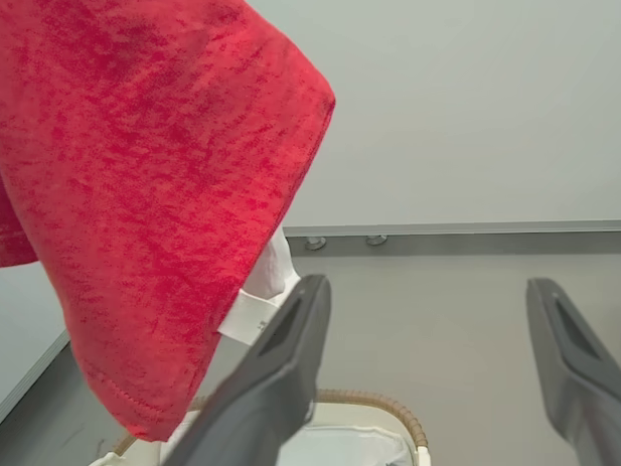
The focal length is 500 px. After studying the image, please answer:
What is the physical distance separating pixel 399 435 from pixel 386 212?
16.03 inches

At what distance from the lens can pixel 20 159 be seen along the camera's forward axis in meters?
0.184

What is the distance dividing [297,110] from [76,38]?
0.270 feet

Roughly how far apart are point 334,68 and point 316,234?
0.283m

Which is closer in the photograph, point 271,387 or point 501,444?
point 271,387

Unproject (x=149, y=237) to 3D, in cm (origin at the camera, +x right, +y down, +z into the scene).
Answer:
(-6.1, 0.2, 20.7)

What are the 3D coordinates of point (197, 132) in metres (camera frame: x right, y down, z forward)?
(-0.043, -0.039, 0.208)

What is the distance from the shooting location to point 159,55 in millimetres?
197

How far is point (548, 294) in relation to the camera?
0.305 ft

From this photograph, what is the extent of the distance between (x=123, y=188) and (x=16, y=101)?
4.2cm

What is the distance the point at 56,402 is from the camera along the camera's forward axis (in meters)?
0.774

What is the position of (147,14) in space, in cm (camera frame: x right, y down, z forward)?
(-5.7, -7.8, 19.3)

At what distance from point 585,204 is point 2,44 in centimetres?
68.8

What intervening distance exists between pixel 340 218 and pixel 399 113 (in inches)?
8.29

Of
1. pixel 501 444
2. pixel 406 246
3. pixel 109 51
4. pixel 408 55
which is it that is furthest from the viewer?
pixel 406 246

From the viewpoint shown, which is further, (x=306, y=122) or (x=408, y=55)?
(x=408, y=55)

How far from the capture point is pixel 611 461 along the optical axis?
0.060 metres

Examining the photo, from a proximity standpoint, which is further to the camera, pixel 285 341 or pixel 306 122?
pixel 306 122

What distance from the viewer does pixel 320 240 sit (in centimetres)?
90.9

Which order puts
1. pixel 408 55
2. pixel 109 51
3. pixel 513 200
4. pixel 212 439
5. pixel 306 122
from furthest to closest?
1. pixel 513 200
2. pixel 408 55
3. pixel 306 122
4. pixel 109 51
5. pixel 212 439

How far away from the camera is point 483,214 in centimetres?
72.0

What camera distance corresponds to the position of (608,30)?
523 mm

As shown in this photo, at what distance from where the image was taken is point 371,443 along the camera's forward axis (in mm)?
454
